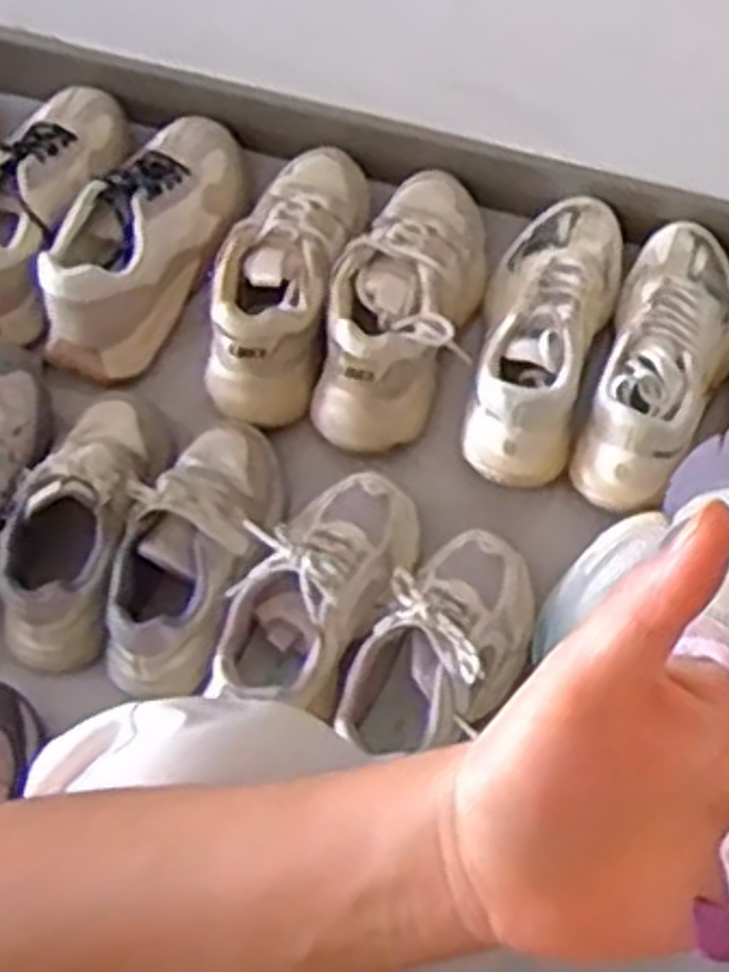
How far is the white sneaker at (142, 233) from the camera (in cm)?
99.9
